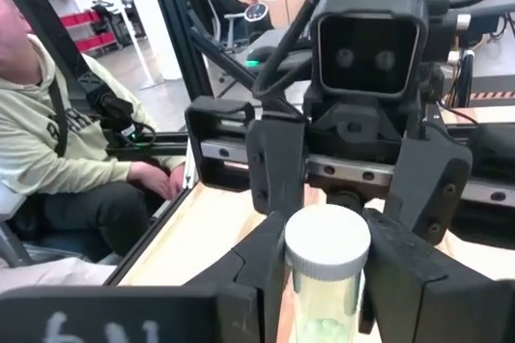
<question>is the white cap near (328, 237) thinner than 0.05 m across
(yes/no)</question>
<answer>Yes.</answer>
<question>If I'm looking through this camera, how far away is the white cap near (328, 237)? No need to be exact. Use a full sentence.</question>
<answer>Relative to the camera, the white cap near (328, 237) sits at a depth of 0.09 m.</answer>
